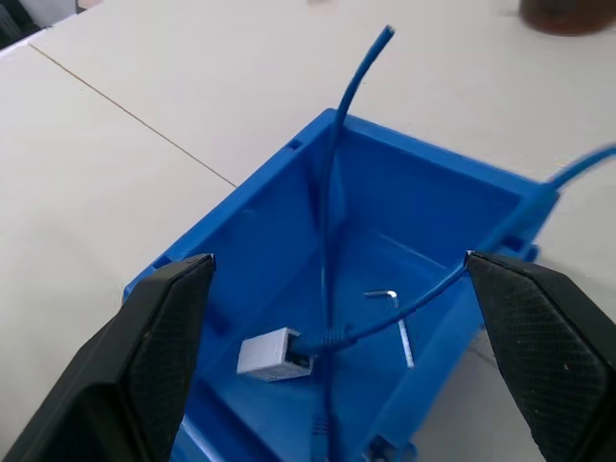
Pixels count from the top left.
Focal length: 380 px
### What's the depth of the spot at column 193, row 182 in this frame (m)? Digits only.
0.315

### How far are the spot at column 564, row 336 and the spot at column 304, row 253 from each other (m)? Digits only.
0.169

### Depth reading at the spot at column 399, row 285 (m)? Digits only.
0.215

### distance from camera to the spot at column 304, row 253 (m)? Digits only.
0.228

